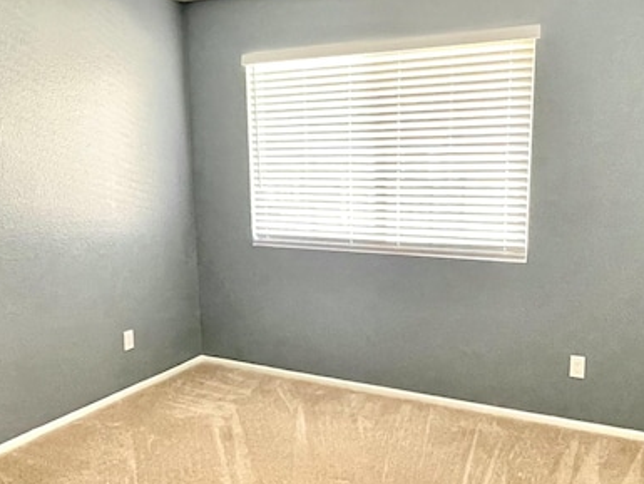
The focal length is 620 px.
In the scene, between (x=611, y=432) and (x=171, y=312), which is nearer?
(x=611, y=432)

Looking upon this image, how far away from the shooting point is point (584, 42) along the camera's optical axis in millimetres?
2844

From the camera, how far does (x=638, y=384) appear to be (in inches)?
116

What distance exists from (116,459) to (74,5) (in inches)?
89.6

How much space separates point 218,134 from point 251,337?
132cm

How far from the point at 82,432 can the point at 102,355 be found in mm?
472

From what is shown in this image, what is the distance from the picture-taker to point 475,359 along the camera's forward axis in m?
3.31

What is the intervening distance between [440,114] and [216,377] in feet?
6.96

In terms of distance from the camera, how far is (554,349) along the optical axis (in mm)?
3104

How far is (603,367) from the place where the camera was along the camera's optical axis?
3.00m

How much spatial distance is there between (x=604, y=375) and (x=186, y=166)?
2.73 meters

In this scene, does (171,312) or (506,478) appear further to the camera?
(171,312)

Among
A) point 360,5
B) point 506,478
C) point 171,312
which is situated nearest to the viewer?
point 506,478

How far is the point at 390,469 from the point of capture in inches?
108

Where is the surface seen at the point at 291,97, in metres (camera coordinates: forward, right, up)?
(3.65, -0.17, 0.85)

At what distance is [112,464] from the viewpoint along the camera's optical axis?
2867mm

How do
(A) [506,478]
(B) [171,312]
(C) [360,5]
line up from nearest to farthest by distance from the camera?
(A) [506,478] → (C) [360,5] → (B) [171,312]

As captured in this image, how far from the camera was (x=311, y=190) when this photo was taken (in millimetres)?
3679

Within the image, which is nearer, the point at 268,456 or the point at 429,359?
the point at 268,456

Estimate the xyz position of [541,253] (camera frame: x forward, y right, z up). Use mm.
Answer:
(3066, 1104, -60)

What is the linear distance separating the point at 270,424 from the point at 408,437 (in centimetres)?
73

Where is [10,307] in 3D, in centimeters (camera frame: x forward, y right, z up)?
(303, -151, -32)

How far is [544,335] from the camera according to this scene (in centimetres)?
312
